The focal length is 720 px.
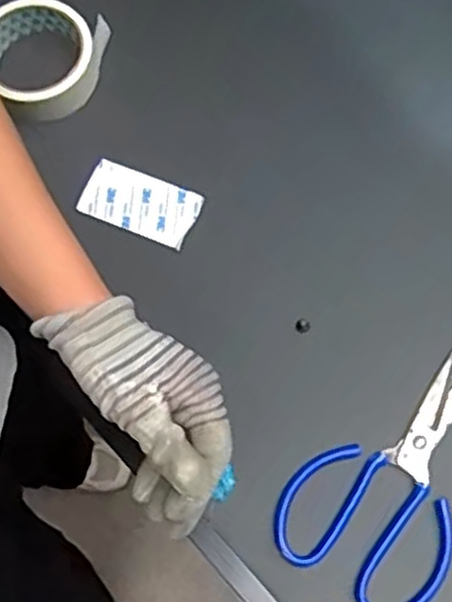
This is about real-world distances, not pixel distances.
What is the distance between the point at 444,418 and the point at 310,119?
333 mm

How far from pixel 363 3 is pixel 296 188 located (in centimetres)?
25.1

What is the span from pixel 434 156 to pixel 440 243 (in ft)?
0.250

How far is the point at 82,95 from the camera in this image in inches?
23.38

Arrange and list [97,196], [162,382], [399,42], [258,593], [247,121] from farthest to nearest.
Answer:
[399,42], [247,121], [97,196], [258,593], [162,382]

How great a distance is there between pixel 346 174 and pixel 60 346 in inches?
15.49

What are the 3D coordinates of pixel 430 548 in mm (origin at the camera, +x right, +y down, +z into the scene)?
(154, 187, 530)

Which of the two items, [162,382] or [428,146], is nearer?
[162,382]

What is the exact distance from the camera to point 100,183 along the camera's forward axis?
1.861ft

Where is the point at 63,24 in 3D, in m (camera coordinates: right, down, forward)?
(-0.132, -0.224, 0.602)

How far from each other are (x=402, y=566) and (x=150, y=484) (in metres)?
0.229

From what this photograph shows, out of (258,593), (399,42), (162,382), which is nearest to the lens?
(162,382)

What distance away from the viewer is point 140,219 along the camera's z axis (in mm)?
560

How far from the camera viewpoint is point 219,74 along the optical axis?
0.742 m

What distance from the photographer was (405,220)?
671 millimetres

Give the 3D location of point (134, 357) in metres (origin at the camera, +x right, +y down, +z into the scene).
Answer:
(-0.049, 0.030, 0.386)

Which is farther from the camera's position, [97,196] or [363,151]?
[363,151]

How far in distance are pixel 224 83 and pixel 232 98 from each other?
1.7 centimetres

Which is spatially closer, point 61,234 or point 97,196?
point 61,234

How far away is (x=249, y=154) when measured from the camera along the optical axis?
2.404 ft

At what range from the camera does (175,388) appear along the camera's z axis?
388 millimetres

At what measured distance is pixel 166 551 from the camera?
1334 mm

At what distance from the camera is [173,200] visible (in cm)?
56.5
